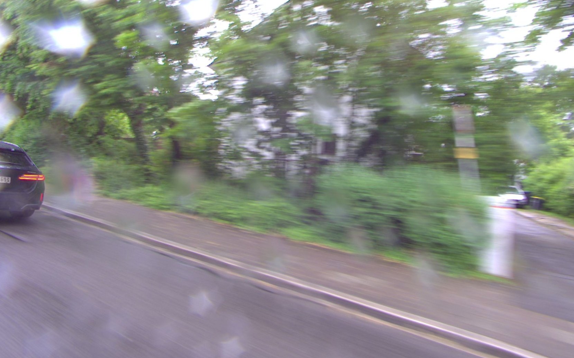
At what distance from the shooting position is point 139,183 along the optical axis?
39.8 feet

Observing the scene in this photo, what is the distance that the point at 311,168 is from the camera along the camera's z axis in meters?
10.2

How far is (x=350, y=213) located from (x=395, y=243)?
1333mm

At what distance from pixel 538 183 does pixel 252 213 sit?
22892mm

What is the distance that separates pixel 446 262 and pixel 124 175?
10.4 meters

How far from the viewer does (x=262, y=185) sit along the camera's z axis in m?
9.65

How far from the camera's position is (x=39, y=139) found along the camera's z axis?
47.4 ft

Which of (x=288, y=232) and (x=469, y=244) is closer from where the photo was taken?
(x=469, y=244)

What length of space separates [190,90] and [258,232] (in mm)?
7160

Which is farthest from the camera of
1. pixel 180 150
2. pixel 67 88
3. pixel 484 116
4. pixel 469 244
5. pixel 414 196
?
pixel 180 150

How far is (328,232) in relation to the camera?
7.42 m

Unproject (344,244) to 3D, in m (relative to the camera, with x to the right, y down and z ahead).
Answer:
(1.22, 1.33, 7.20)

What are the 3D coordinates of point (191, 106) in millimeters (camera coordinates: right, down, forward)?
(-2211, -1605, 8007)

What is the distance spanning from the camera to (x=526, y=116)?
8.33m

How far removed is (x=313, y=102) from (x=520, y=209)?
65.1 feet

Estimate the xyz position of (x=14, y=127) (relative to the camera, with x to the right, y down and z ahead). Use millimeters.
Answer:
(-12069, -2188, 15657)

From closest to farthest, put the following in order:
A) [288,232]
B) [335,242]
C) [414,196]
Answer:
[414,196]
[335,242]
[288,232]

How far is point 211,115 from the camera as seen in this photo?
813 centimetres

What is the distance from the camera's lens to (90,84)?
35.0 feet

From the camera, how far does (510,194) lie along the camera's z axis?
8240 millimetres

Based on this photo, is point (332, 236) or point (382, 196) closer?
point (382, 196)

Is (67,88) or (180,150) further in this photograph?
(180,150)

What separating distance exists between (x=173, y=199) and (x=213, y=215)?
1359 mm
